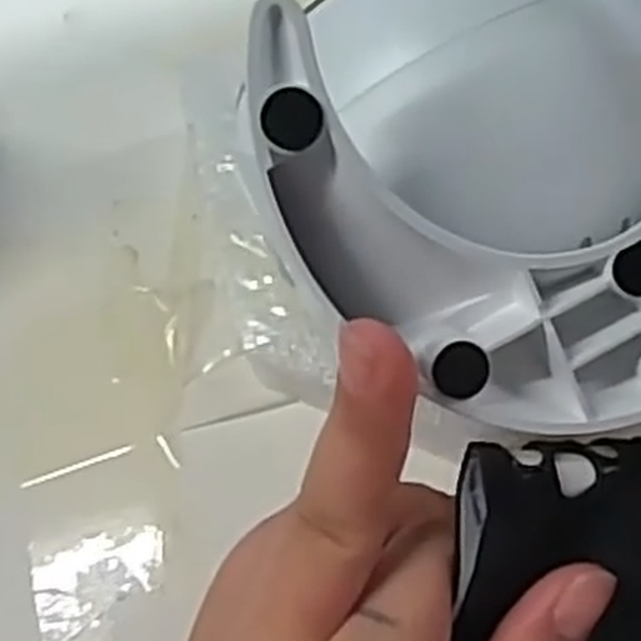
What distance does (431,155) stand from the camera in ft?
0.659

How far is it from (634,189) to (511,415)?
0.171 feet

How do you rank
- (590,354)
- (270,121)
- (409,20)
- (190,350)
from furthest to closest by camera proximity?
(190,350)
(409,20)
(590,354)
(270,121)

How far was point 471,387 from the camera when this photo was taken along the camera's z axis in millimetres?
188

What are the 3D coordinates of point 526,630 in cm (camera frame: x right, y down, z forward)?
(4.1, 6.2, 20.3)

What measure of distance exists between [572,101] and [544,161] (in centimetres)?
1.4

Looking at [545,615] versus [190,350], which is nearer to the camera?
[545,615]

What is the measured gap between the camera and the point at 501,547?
7.83 inches

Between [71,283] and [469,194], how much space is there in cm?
15.8

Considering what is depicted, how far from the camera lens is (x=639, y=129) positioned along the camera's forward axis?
0.644ft

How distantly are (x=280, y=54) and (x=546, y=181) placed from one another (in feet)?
0.202

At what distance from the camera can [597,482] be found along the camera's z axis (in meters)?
0.204

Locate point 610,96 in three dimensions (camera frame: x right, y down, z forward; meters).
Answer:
(0.059, -0.046, 0.196)

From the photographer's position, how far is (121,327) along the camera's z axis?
0.310 m

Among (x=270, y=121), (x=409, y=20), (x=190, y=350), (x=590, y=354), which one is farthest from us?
(x=190, y=350)

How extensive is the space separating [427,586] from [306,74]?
10.0 centimetres

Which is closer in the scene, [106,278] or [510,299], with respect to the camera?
[510,299]

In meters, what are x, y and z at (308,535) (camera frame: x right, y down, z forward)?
(-0.002, 0.040, 0.194)

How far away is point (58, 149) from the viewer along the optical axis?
13.03 inches

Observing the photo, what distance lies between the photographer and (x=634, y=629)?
238mm

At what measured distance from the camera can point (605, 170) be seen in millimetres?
197

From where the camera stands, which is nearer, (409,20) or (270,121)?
(270,121)

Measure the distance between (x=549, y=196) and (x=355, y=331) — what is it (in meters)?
0.054
